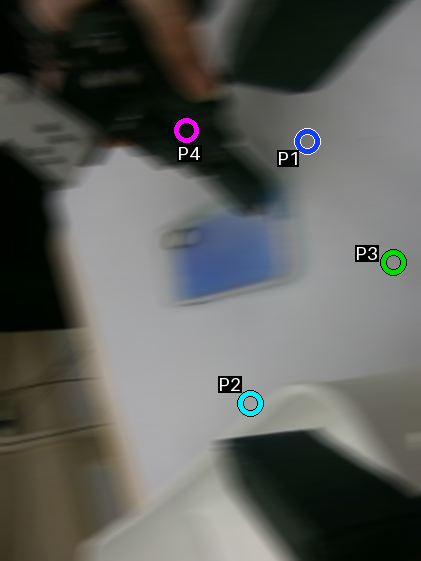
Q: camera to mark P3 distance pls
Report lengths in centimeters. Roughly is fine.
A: 20 centimeters.
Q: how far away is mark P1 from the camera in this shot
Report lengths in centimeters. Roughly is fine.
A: 25 centimeters.
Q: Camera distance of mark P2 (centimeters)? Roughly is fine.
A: 29 centimeters.
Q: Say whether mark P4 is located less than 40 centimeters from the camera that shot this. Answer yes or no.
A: Yes.
